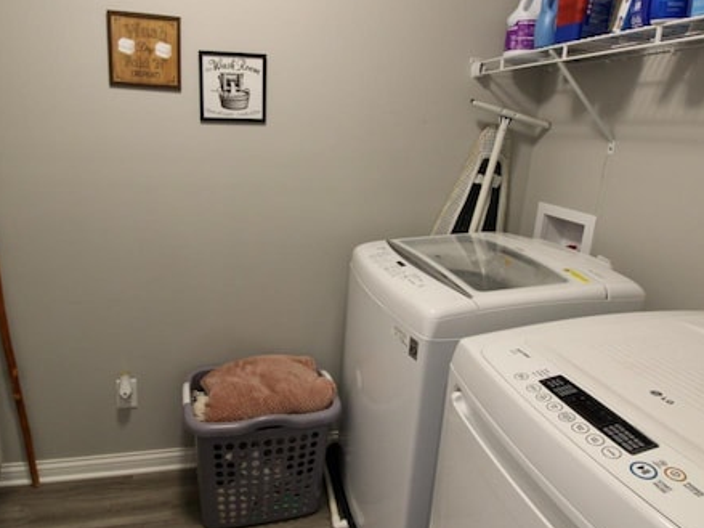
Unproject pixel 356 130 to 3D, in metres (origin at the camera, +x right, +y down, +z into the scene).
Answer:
(0.01, -0.49, 1.74)

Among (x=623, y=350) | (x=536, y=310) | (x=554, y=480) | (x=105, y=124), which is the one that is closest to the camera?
(x=554, y=480)

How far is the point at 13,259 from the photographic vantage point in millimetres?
1489

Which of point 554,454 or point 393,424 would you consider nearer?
point 554,454

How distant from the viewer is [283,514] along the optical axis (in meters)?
1.70

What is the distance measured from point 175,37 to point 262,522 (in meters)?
1.68

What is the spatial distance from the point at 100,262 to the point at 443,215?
130 cm

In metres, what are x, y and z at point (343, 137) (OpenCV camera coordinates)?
(-0.04, -0.46, 1.73)

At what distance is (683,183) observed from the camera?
1.40 m

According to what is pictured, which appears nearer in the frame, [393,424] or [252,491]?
[393,424]

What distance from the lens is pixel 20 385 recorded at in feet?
5.22

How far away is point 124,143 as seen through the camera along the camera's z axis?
59.1 inches

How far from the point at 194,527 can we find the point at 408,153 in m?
1.55

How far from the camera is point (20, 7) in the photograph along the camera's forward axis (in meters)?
1.31

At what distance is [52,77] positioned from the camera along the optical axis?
1383mm

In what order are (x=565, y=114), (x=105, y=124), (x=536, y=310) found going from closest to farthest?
(x=536, y=310) → (x=105, y=124) → (x=565, y=114)

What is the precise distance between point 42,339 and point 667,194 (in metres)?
2.05

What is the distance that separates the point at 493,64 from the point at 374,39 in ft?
1.55

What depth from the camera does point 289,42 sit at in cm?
158

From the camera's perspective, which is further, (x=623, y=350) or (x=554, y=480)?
(x=623, y=350)

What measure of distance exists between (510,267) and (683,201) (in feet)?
1.57

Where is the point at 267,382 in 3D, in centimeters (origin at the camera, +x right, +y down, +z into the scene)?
(-30, 41, 163)

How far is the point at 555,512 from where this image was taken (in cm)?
71
